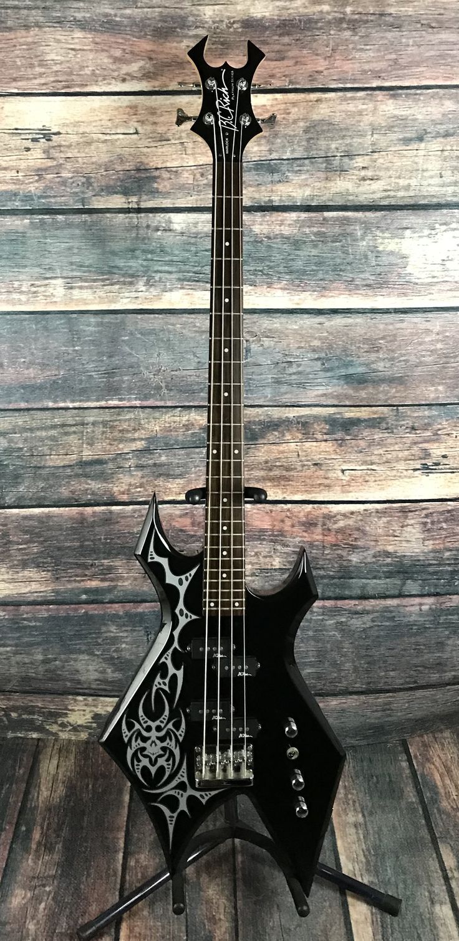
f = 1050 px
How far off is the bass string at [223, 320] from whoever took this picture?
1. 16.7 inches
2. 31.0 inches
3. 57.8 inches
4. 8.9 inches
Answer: 3
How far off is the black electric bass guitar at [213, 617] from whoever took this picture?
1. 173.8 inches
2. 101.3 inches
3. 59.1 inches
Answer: 3
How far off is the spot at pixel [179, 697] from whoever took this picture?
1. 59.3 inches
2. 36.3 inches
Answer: 1
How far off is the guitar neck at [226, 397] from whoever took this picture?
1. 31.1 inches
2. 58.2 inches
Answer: 2
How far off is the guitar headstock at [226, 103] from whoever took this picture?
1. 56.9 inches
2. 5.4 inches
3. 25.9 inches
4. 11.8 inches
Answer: 1
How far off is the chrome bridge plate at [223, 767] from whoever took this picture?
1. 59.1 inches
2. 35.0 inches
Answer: 1
